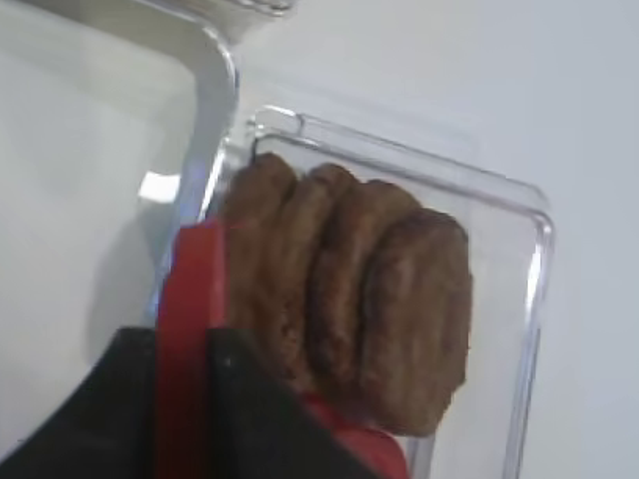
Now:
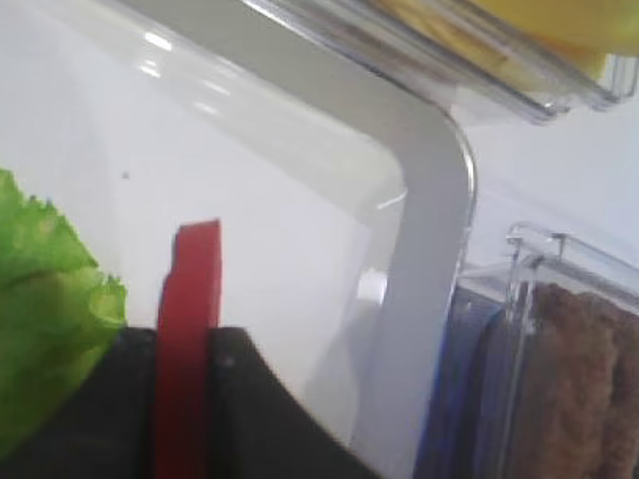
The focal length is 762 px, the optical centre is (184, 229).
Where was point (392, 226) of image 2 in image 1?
[188, 126]
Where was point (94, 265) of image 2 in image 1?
out of view
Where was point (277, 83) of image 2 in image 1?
[68, 15]
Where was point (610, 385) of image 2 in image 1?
[315, 233]
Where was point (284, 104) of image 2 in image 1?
[75, 31]
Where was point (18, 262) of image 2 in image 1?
out of view
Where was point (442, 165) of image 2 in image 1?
[218, 68]
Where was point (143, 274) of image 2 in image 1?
out of view
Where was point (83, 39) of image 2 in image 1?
out of view
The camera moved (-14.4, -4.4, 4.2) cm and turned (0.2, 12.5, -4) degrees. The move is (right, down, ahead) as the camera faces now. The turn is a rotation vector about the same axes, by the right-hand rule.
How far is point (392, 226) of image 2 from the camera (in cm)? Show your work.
Match in image 1: (188, 126)
Lens distortion: small
Corrected for the turn = (188, 126) rotated by (-0.2, -12.5, 4) degrees = (27, 121)
Parallax in x = 27 − 392 = -365 px
Pixels from centre = 27 − 184 = -157 px
Depth = (focal length × move right − pixels from centre × move ahead) / parallax = (762 × (-14.4) − (-157) × 4.2) / (-365) = (-10972.8 − (-659.4)) / (-365) = -10313.4 / (-365) = 28.3 cm
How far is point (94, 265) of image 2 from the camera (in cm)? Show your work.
Match in image 1: out of view, so can't triangulate
Depth by eye ≈ 20.4 cm
